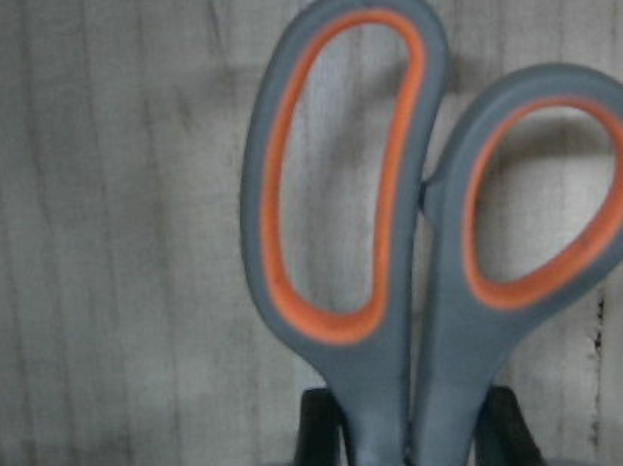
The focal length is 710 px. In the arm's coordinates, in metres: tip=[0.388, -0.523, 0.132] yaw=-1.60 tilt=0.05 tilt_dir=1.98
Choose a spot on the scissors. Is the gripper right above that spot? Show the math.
Scissors: pixel (406, 454)
Going straight down, the gripper lands at: (406, 431)
Gap right in the image ≈ 0.000 m
Gap up in the image ≈ 0.006 m (measured in the arm's xy plane; from this camera angle, the point appears below the landing spot)
Image right, in the arm's axes = (cos(yaw), sin(yaw)) = (cos(-1.60), sin(-1.60)) = (-0.029, -1.000)
Image up, in the arm's axes = (-sin(yaw), cos(yaw)) = (1.000, -0.029)
Move = gap right × image right + gap up × image up = 0.000 × (-0.029, -1.000) + 0.006 × (1.000, -0.029) = (0.006, 0.000) m
New position = tip + move = (0.388, -0.523) + (0.006, 0.000) = (0.394, -0.523) m
Length of the move = √(0.006² + 0.000²) = 0.006 m
Lined up (within 0.02 m)? 0.006 < 0.02, so yes
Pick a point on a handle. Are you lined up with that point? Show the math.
Handle: pixel (356, 348)
Going straight down, the gripper lands at: (406, 431)
Gap right in the image ≈ -0.009 m
Gap up in the image ≈ 0.029 m
Image right, in the arm's axes = (cos(yaw), sin(yaw)) = (cos(-1.60), sin(-1.60)) = (-0.029, -1.000)
Image up, in the arm's axes = (-sin(yaw), cos(yaw)) = (1.000, -0.029)
Move = gap right × image right + gap up × image up = -0.009 × (-0.029, -1.000) + 0.029 × (1.000, -0.029) = (0.029, 0.008) m
New position = tip + move = (0.388, -0.523) + (0.029, 0.008) = (0.417, -0.515) m
Length of the move = √(0.029² + 0.008²) = 0.030 m
Lined up (within 0.02 m)? 0.030 ≥ 0.02, so no
